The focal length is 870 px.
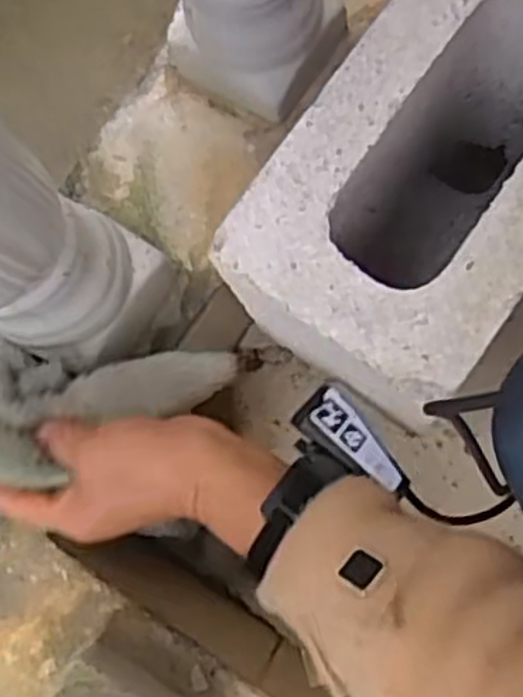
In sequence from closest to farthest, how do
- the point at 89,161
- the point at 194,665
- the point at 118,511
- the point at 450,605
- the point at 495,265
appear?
the point at 495,265, the point at 450,605, the point at 118,511, the point at 194,665, the point at 89,161

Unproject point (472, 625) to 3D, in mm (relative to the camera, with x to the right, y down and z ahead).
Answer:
(93, 121, 386)

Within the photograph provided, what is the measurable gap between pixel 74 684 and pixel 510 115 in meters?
0.406

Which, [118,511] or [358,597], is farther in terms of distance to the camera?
[118,511]

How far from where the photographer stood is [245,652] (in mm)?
580

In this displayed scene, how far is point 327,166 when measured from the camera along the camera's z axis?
368mm

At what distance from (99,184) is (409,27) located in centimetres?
32.5

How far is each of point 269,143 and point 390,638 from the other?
355 mm

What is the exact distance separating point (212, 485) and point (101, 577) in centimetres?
16.9

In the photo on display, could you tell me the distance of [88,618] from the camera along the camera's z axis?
22.72 inches

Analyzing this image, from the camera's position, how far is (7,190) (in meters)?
0.387

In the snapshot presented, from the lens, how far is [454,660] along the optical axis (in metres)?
0.378

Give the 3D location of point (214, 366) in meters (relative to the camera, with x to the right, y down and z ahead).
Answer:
(-0.028, 0.010, 0.534)

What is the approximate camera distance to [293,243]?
14.32 inches

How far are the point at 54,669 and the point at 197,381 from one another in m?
0.210

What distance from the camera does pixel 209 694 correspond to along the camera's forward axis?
559 millimetres

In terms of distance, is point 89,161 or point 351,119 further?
point 89,161

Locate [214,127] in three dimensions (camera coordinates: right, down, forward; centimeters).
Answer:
(-3.3, -15.9, 62.3)

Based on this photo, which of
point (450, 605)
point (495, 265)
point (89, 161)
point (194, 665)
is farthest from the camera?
point (89, 161)

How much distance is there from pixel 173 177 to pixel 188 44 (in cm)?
9.2

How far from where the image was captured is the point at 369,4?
622 millimetres

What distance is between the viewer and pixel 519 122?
487mm

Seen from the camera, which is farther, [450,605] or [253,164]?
[253,164]
